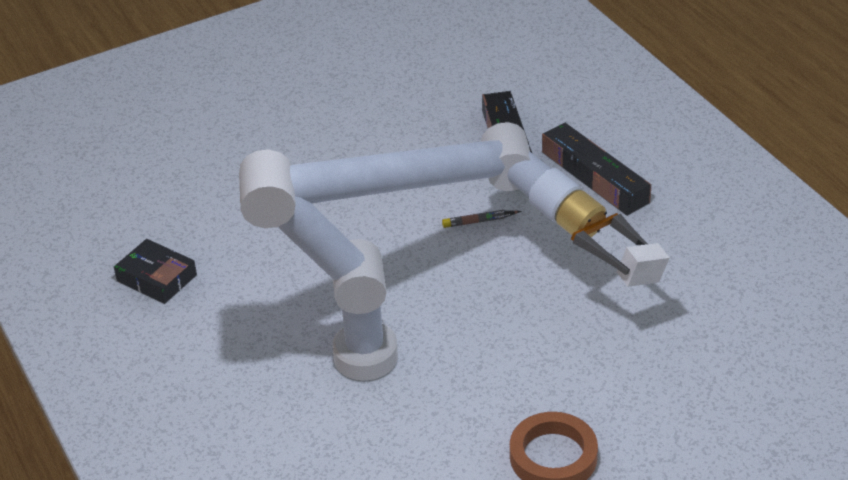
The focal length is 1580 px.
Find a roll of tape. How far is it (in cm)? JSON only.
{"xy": [557, 427], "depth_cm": 199.8}
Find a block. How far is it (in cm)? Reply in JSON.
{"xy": [644, 264], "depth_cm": 203.9}
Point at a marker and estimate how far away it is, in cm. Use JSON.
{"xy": [477, 218], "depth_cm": 231.2}
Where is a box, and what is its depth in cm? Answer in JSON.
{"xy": [596, 168], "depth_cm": 234.5}
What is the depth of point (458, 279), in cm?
223.1
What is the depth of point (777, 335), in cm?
212.2
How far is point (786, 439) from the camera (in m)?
1.99
